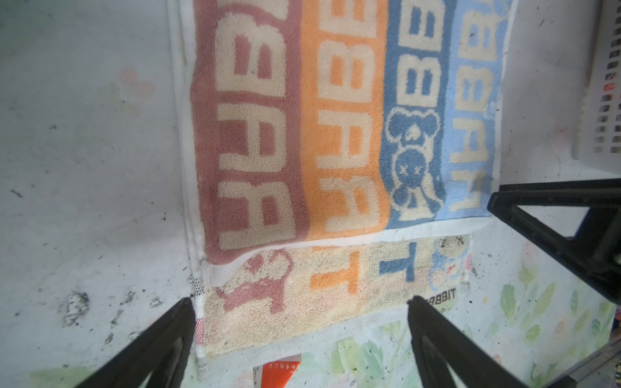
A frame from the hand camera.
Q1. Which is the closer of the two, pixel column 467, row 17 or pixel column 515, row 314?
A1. Looks like pixel column 467, row 17.

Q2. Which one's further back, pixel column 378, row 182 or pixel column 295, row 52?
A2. I think pixel column 378, row 182.

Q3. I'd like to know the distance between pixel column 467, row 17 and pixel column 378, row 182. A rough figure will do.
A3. It's about 15 cm.

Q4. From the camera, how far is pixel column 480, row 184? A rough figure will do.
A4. I'd estimate 20 cm.

